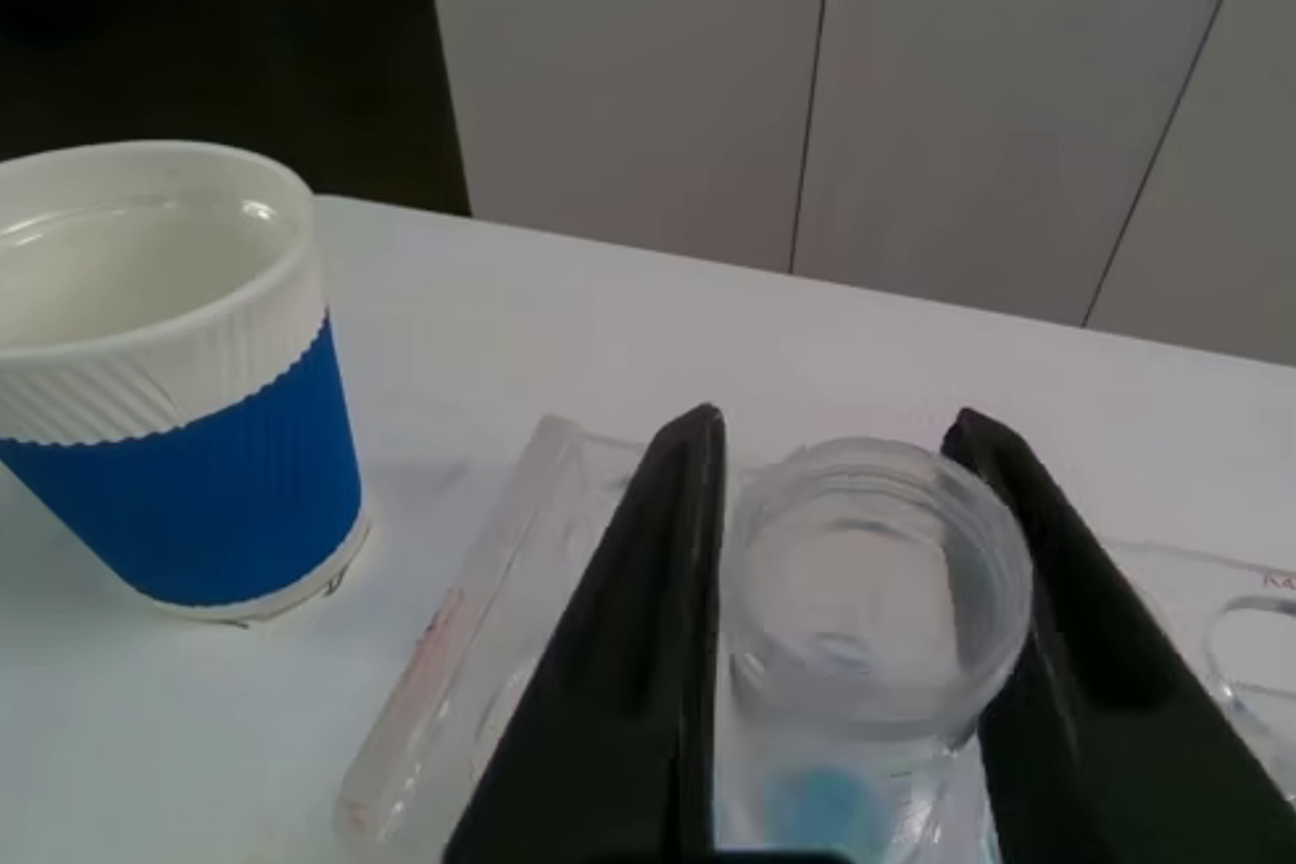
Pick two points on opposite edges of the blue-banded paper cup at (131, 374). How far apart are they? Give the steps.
Actual size ~ 9.9 cm
Endpoints: (94, 147), (170, 607)
Size in pixels = sqrt((170 - 94)**2 + (607 - 147)**2) = 466 px
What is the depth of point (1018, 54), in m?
0.764
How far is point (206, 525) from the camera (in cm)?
17.6
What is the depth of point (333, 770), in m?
0.179
